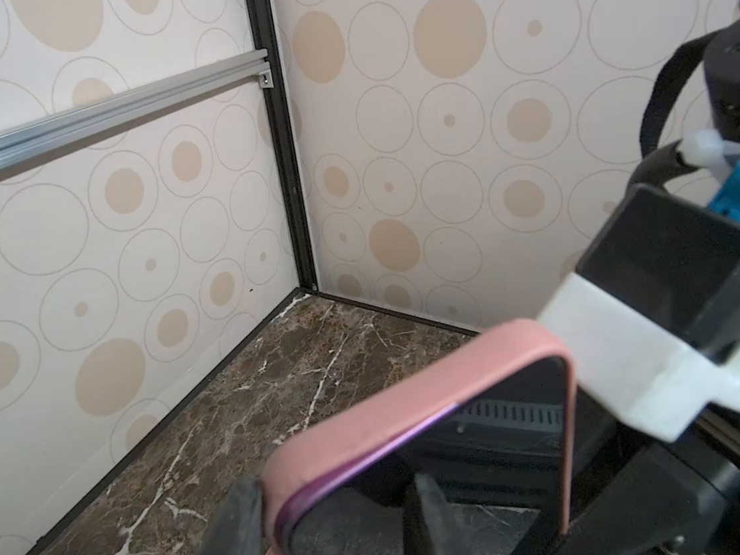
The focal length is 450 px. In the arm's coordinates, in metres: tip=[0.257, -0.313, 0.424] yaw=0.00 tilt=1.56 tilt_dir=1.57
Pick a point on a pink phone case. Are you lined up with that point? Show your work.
Pink phone case: at (345, 442)
Where the gripper would land if it went straight down: (329, 503)
Offset right in the image ≈ 0.006 m
Offset up in the image ≈ 0.000 m
Image right, in the arm's axes = (cos(yaw), sin(yaw)) = (cos(0.00), sin(0.00)) = (1.000, 0.000)
Image up, in the arm's axes = (-sin(yaw), cos(yaw)) = (0.000, 1.000)
Move = offset right × image right + offset up × image up = 0.006 × (1.000, 0.000) + 0.000 × (0.000, 1.000) = (0.006, 0.000) m
New position = tip + move = (0.257, -0.313) + (0.006, 0.000) = (0.263, -0.313) m
Length of the move = √(0.006² + 0.000²) = 0.006 m
Lined up (within 0.02 m)? 0.006 < 0.02, so yes
